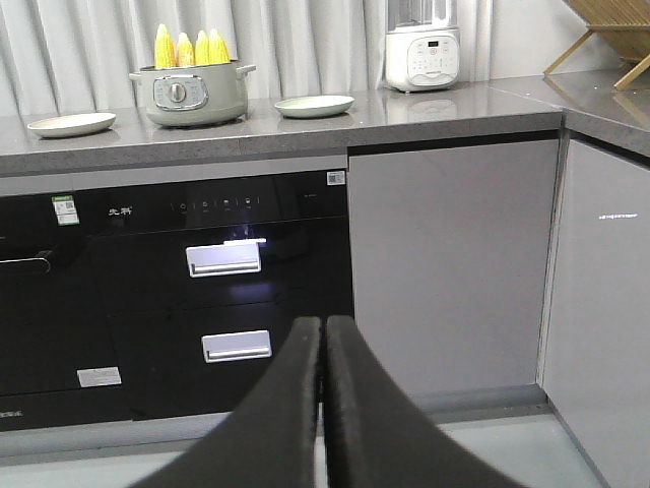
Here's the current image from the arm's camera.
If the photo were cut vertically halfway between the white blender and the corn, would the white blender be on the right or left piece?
right

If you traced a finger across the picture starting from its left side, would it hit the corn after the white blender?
no

